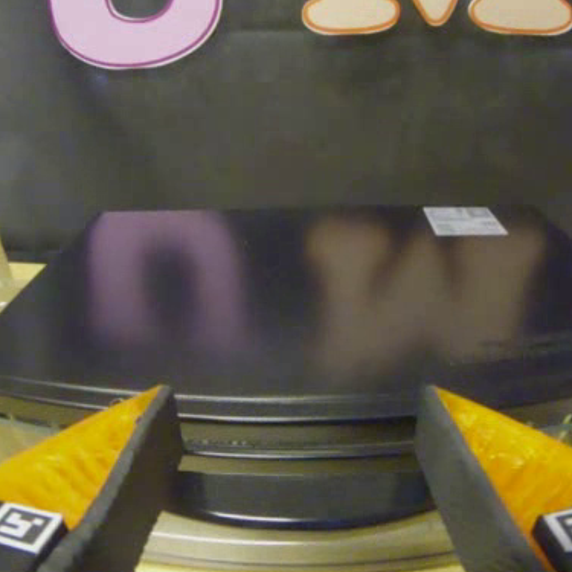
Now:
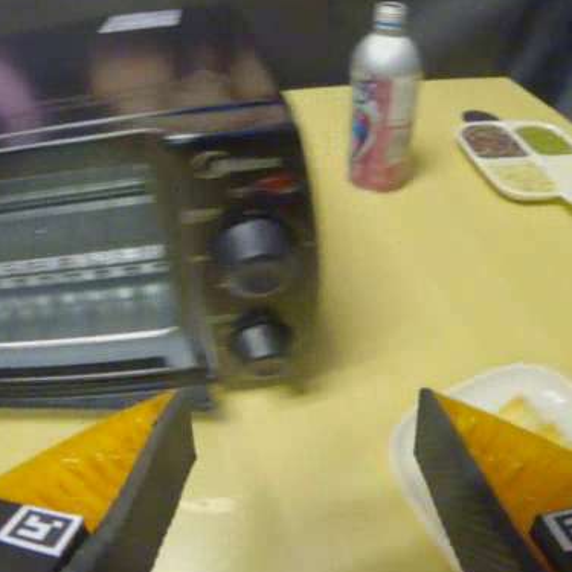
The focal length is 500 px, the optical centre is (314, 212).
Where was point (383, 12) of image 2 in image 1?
out of view
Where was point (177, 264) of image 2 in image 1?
out of view
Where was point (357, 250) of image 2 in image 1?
out of view
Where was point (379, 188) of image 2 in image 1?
out of view
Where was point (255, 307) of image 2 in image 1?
out of view
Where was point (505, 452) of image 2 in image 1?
on the gripper
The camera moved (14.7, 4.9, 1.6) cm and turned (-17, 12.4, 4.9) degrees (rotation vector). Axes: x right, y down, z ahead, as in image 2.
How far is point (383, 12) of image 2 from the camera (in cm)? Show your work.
In image 1: out of view, so can't triangulate
Depth ≈ 40.0 cm
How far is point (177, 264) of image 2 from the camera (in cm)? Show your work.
In image 1: out of view, so can't triangulate
Depth ≈ 21.4 cm
